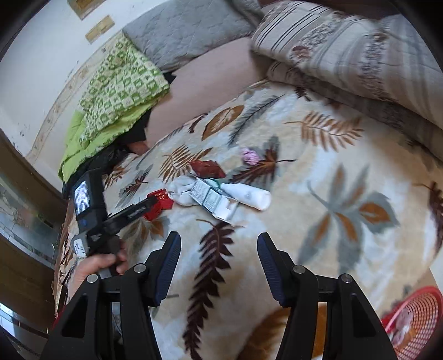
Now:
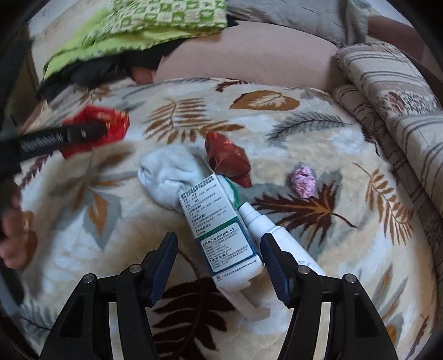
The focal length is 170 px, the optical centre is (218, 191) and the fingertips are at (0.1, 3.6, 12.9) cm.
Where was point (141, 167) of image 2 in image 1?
[168, 192]
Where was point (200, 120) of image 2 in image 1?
[188, 158]
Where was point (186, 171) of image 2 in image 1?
[188, 184]
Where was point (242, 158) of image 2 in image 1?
[211, 164]
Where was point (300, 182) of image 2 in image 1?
[246, 158]
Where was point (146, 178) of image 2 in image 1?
[172, 195]
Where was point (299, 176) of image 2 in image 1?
[244, 155]
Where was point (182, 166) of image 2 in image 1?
[186, 183]
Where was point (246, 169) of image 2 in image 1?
[217, 168]
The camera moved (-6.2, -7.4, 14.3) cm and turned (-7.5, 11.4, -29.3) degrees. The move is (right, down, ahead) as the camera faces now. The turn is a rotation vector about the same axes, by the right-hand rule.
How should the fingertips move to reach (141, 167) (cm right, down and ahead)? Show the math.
In image 1: (168, 192)
Lens distortion: small
With the camera's turn undone = (168, 192) rotated by (7.5, -11.4, 29.3) degrees = (141, 133)
Shift in y = 133 − 167 = -34 px
Pixels from centre = 133 − 191 = -58 px
Depth = (focal length × move down − pixels from centre × move ahead) / shift = (170 × (-7.4) − (-58) × 14.3) / (-34) = (-1258 − (-829.4)) / (-34) = -428.6 / (-34) = 12.6 cm
Right of the camera ≈ -6.3 cm
Down from the camera ≈ -1.9 cm
From the fingertips = (right, down, depth) − fingertips = (-6.3, -1.9, 12.6) − (0.1, 3.6, 12.9) = (-6.4, -5.5, -0.3) cm
Between the fingers? no
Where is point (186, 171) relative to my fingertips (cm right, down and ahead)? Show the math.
In image 1: (188, 184)
Lens distortion: small
With the camera's turn undone = (188, 184) rotated by (7.5, -11.4, 29.3) degrees = (166, 138)
Shift in y = 138 − 171 = -33 px
Pixels from centre = 138 − 191 = -53 px
Depth = (focal length × move down − pixels from centre × move ahead) / shift = (170 × (-7.4) − (-53) × 14.3) / (-33) = (-1258 − (-757.9)) / (-33) = -500.1 / (-33) = 15.2 cm
Right of the camera = (x − centre x) × depth / focal length = (186 − 218) × 15.2 / 170 = -2.9 cm
Down from the camera = (y − centre y) × depth / focal length = (171 − 191) × 15.2 / 170 = -1.8 cm
From the fingertips = (right, down, depth) − fingertips = (-2.9, -1.8, 15.2) − (0.1, 3.6, 12.9) = (-3.0, -5.4, 2.3) cm
Between the fingers? no
